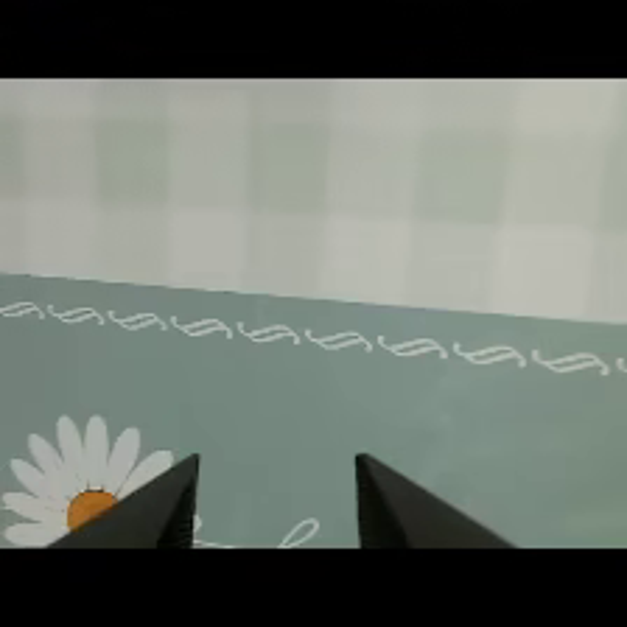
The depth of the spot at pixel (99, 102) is 321 millimeters.
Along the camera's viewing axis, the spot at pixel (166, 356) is 340 millimeters out.
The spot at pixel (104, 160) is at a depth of 327 millimeters.
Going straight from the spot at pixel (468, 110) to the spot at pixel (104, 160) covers 177 millimeters.
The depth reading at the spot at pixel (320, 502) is 334 millimeters.
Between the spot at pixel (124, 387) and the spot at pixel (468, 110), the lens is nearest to the spot at pixel (468, 110).
